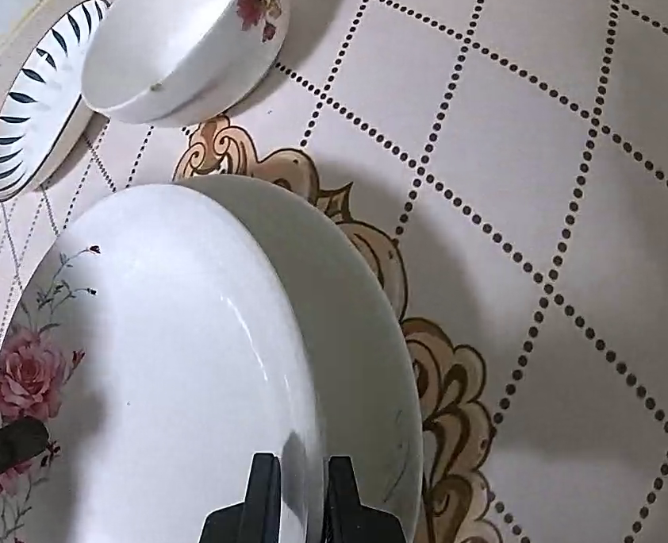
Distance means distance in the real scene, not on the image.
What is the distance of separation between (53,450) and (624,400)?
0.687ft

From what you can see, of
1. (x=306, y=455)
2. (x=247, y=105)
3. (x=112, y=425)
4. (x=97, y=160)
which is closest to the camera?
(x=306, y=455)

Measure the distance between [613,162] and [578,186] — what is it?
15 mm

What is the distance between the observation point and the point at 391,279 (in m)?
0.167

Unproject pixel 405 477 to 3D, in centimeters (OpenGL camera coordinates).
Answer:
(1.8, -4.8, -10.9)

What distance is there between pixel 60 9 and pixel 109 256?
377mm

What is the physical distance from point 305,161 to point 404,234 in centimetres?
5.6

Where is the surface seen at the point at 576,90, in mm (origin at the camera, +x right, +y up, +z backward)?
(84, 66, -150)

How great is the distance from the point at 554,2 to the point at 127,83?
208mm

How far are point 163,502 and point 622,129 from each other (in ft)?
0.655

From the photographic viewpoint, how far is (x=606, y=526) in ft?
0.369

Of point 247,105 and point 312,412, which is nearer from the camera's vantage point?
point 312,412

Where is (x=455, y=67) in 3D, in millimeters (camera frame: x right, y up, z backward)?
(47, 80, -176)

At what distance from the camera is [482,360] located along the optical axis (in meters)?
0.145

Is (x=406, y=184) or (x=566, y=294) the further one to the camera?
(x=406, y=184)

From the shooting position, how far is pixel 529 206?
0.150 metres

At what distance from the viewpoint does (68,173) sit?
0.304 metres

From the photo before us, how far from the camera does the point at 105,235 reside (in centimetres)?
15.6

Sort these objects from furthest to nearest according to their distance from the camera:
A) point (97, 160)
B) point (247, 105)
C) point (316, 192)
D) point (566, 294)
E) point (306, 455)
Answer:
point (97, 160) → point (247, 105) → point (316, 192) → point (566, 294) → point (306, 455)

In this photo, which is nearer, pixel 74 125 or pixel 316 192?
pixel 316 192

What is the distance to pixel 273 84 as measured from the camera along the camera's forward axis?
220 millimetres

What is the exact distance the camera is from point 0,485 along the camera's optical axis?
0.525 feet

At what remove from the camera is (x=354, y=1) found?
0.689ft
